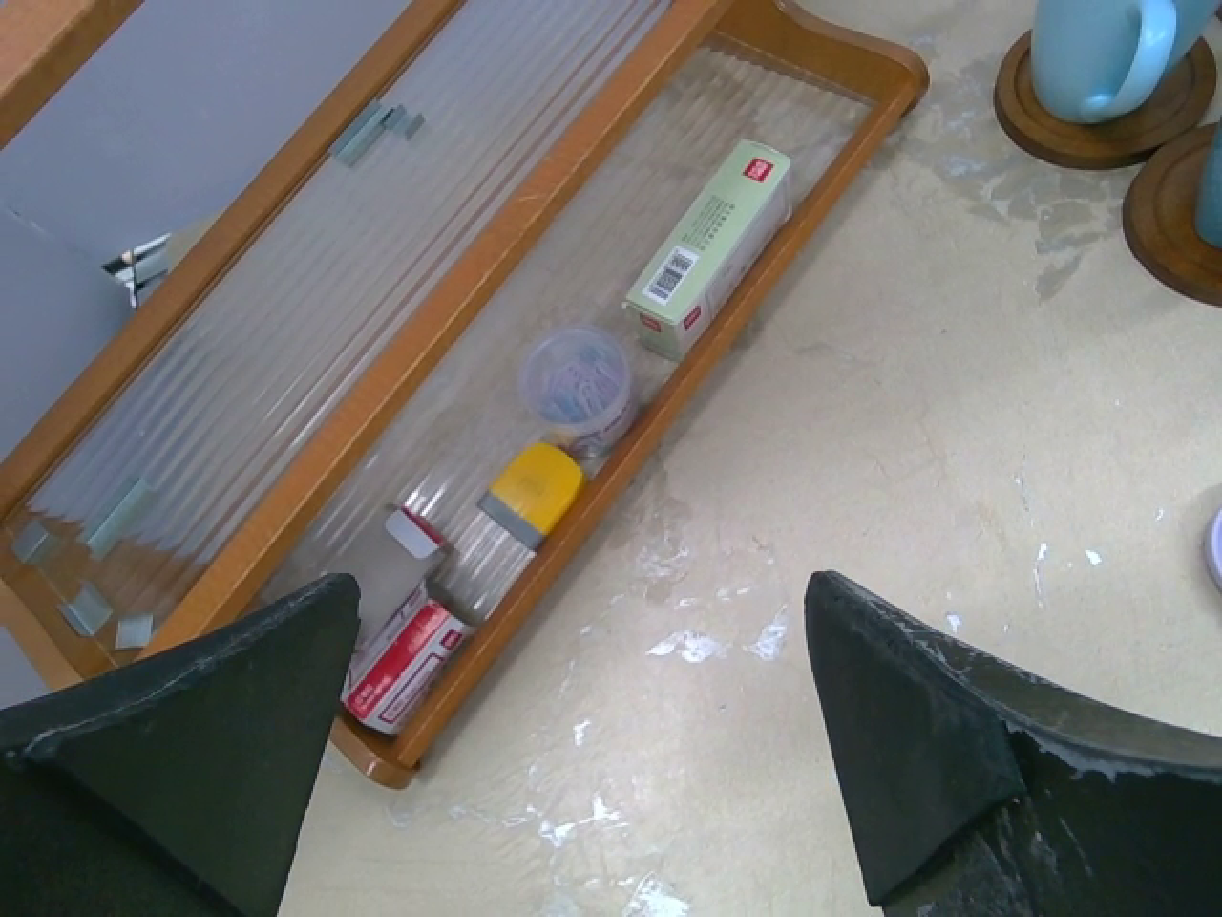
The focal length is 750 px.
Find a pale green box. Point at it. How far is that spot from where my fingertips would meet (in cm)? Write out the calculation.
Where the fingertips would meet: pixel (579, 590), depth ≈ 14.8 cm
Pale green box: pixel (684, 285), depth ≈ 38.5 cm
Ahead = object depth - fingertip depth = 38.5 - 14.8 = 23.7 cm
Right of the fingertips ≈ 4.1 cm
Down from the fingertips ≈ -11.8 cm
Distance = sqrt(ahead^2 + right^2 + down^2) = sqrt(23.7^2 + 4.1^2 + (-11.8)^2) = 26.8 cm
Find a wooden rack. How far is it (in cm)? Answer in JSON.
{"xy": [766, 33], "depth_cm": 47.0}
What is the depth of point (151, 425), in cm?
31.6
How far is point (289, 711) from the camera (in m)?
0.12
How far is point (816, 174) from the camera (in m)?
0.45
